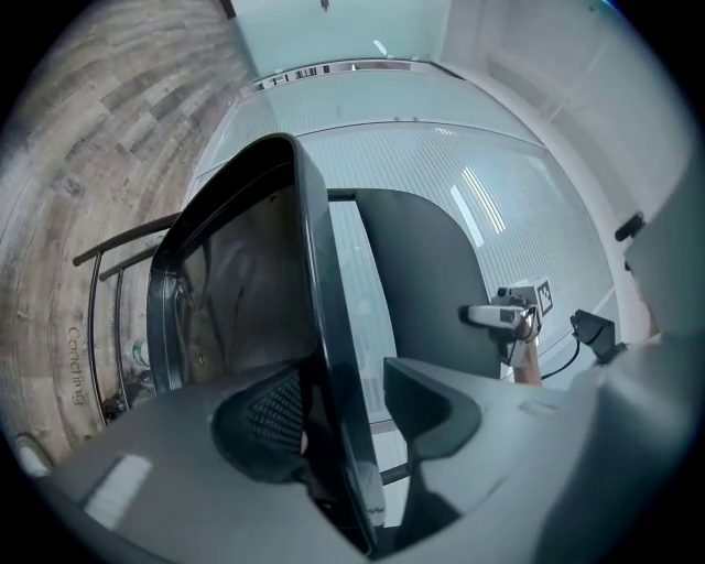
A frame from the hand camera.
For this image, determine the depth of pixel <390, 174>.
Answer: ~19.6 inches
What's the range from the camera to pixel <367, 308>?
Answer: ~16.8 inches
Please tell me the depth of pixel <487, 229> as seen from the camera.
Answer: ~16.7 inches
I'd like the distance from the camera to pixel <487, 237>.
Answer: ~16.5 inches
Taking pixel <372, 340> as the reference, how far behind it is pixel <429, 193> in depth?
Answer: ~2.4 inches
